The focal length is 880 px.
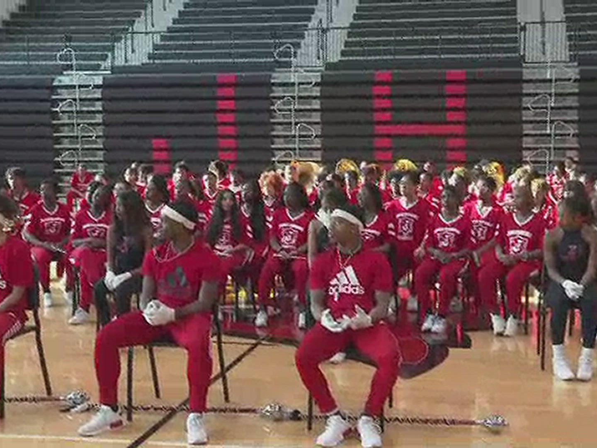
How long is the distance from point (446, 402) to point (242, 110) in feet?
37.1

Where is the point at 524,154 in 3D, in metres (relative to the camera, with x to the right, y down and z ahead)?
(3.83, -1.17, 14.80)

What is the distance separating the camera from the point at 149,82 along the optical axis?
53.3 feet

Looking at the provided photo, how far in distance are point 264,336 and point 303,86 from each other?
9.32 meters

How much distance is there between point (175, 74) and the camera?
16.2 m

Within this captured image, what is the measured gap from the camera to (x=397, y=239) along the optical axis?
7.25 meters

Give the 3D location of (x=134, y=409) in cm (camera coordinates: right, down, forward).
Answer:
(-96, 108, 510)

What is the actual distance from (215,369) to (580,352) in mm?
2643

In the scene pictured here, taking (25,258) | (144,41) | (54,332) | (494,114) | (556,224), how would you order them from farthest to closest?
1. (144,41)
2. (494,114)
3. (54,332)
4. (556,224)
5. (25,258)

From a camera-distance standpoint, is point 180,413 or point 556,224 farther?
point 556,224

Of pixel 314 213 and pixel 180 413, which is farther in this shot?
pixel 314 213

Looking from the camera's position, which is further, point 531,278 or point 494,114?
point 494,114

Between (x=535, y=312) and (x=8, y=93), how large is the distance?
1239cm

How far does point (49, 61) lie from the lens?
17.7m

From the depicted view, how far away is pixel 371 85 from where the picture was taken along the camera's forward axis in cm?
1531

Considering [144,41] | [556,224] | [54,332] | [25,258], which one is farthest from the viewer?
[144,41]

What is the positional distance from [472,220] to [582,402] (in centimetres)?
229

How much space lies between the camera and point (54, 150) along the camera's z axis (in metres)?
16.9

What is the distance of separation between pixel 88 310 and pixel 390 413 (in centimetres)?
372

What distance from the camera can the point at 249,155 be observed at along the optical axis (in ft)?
52.5

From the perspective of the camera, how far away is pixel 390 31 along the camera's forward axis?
54.8 feet

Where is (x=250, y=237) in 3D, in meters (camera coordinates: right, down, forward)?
(-0.41, 0.11, 7.49)

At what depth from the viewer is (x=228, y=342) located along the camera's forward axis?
22.3 ft
